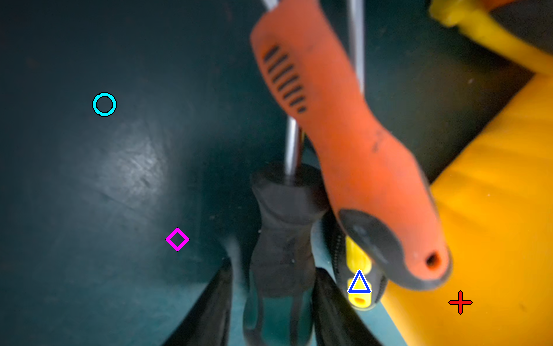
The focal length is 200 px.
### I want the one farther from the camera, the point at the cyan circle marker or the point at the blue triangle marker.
Probably the point at the blue triangle marker.

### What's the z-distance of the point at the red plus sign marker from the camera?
Depth: 2.9 inches.

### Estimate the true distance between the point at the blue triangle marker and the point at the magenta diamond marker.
My estimate is 3.1 inches.

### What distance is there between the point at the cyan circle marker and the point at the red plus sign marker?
Around 5.4 inches.

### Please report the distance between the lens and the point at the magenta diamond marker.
It's roughly 3.2 inches from the lens.

